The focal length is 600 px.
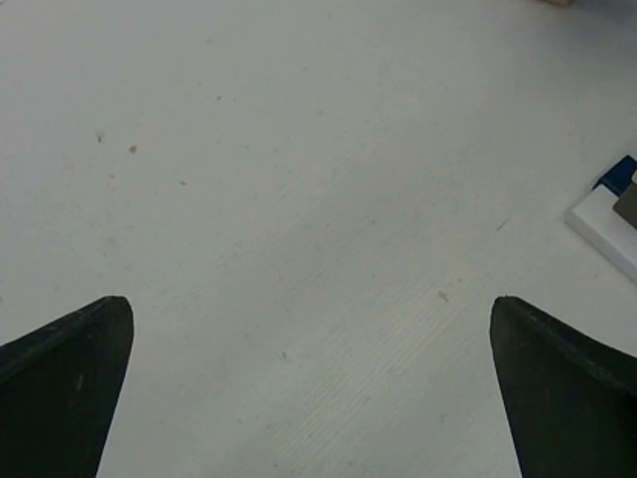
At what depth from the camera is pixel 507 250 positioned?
0.37 m

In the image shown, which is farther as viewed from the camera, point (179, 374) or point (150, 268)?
point (150, 268)

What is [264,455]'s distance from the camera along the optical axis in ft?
1.06

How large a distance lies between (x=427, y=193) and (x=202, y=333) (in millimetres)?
168

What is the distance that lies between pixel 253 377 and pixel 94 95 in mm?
244

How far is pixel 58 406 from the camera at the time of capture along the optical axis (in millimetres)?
113

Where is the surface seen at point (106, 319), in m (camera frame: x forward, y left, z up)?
(0.136, 0.048, -0.018)

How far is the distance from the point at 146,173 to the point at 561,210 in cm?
27.7

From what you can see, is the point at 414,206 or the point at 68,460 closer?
the point at 68,460

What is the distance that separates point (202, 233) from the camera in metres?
0.39

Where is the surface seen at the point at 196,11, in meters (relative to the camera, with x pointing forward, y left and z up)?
(0.474, 0.096, 0.180)

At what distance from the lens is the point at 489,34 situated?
17.75 inches

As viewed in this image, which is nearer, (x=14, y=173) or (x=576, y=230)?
(x=576, y=230)

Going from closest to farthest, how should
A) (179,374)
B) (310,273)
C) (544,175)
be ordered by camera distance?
(179,374) < (310,273) < (544,175)

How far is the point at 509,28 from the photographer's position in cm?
45.2

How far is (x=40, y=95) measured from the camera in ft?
1.45

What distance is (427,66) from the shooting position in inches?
17.30

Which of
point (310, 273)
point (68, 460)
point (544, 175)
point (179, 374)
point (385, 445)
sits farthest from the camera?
point (544, 175)

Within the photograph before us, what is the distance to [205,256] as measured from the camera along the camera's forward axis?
0.38m

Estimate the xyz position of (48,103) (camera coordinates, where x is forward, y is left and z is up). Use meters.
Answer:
(0.439, 0.197, 0.099)

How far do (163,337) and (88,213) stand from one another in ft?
0.34

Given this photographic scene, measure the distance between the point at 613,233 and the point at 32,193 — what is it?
37.6 centimetres

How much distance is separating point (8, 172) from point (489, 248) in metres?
0.33
